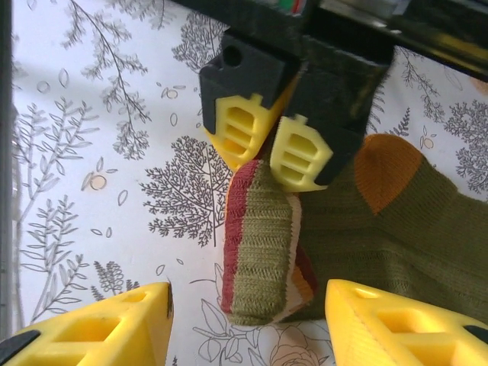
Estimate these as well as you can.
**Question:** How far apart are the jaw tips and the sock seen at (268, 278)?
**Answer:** 18 millimeters.

